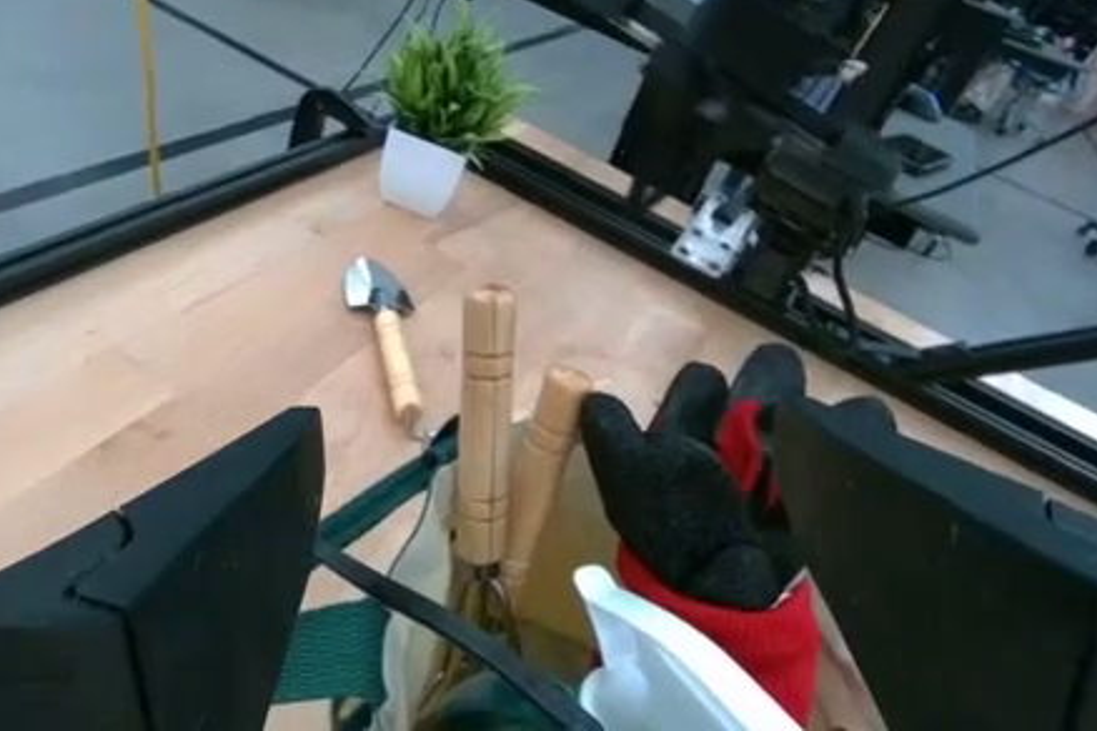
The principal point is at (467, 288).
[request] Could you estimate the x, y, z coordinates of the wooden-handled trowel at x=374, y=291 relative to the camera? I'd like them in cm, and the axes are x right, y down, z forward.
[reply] (-6.4, 0.2, 56.0)
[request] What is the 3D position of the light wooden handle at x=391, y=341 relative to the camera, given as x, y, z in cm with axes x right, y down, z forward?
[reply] (-4.8, 3.4, 51.7)
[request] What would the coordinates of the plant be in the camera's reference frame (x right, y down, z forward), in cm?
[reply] (-0.8, -14.6, 61.9)
